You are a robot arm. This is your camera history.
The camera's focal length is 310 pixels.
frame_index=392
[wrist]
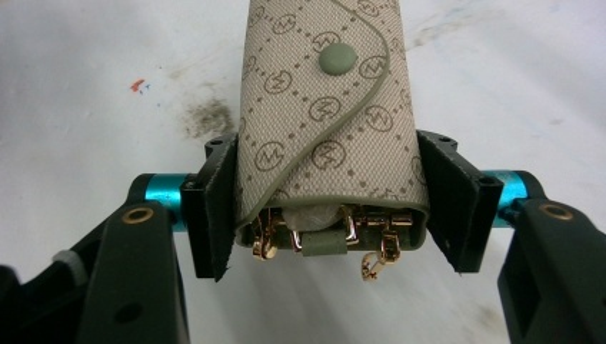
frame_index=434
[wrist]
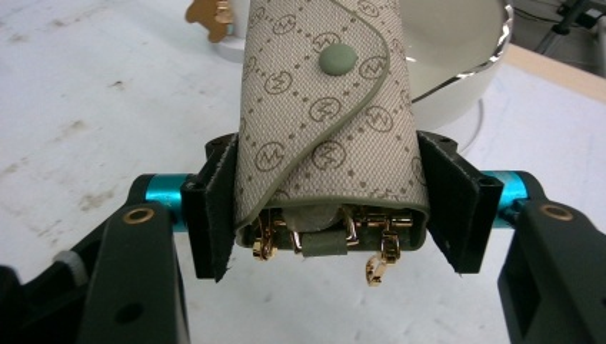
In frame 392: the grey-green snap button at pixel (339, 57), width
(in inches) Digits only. 0.4
